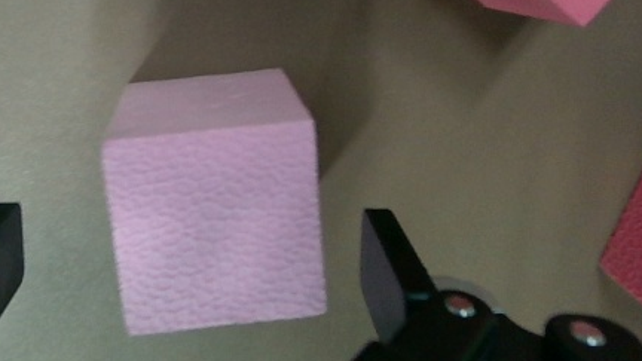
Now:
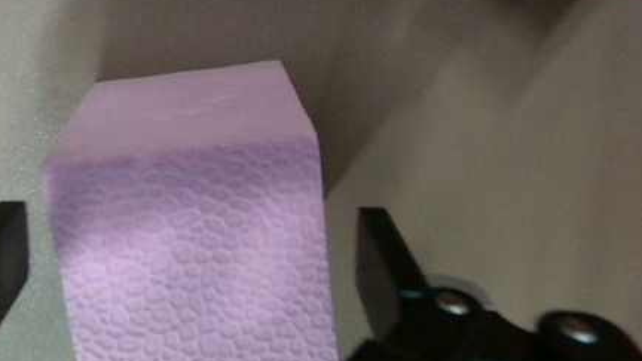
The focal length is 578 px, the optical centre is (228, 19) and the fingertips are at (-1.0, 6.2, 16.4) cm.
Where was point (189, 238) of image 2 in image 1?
[213, 200]
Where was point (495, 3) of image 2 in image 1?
[458, 25]
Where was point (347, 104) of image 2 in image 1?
[336, 105]
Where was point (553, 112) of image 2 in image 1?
[505, 114]
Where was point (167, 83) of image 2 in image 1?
[190, 85]
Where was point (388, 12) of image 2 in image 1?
[371, 31]
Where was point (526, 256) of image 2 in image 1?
[481, 239]
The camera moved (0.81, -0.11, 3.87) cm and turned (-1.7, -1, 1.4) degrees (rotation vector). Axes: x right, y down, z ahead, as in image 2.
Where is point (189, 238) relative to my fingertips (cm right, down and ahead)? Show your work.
Match in image 1: (213, 200)
Lens distortion: small
Without the rotation = (213, 200) rotated by (1.7, 1, -1.4) degrees = (227, 181)
Disparity in y = 181 - 238 = -57 px
Pixels from centre = 181 - 19 = 162 px
Depth = (focal length × move down - pixels from centre × move ahead) / disparity = (578 × (-0.11) - 162 × 3.87) / (-57) = (-63.58 - 626.94) / (-57) = -690.52 / (-57) = 12.1 cm
Right of the camera = (x - centre x) × depth / focal length = (189 - 228) × 12.1 / 578 = -0.8 cm
Down from the camera = (y - centre y) × depth / focal length = (238 - 19) × 12.1 / 578 = 4.6 cm
Offset = (right, down, depth) - fingertips = (-0.8, 4.6, 12.1) - (-1.0, 6.2, 16.4) = (0.2, -1.6, -4.3) cm
Between the fingers? no
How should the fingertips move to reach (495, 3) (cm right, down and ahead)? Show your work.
Match in image 1: (458, 25)
Lens distortion: small
Without the rotation = (458, 25) rotated by (1.7, 1, -1.4) degrees = (470, 2)
Disparity in x = 470 - 495 = -25 px
Pixels from centre = 470 - 228 = 242 px
Depth = (focal length × move right - pixels from centre × move ahead) / disparity = (578 × 0.81 - 242 × 3.87) / (-25) = (468.18 - 936.54) / (-25) = -468.36 / (-25) = 18.7 cm
Right of the camera = (x - centre x) × depth / focal length = (495 - 228) × 18.7 / 578 = 8.6 cm
Down from the camera = (y - centre y) × depth / focal length = (3 - 19) × 18.7 / 578 = -0.5 cm
Offset = (right, down, depth) - fingertips = (8.6, -0.5, 18.7) - (-1.0, 6.2, 16.4) = (9.6, -6.7, 2.3) cm
Between the fingers? no
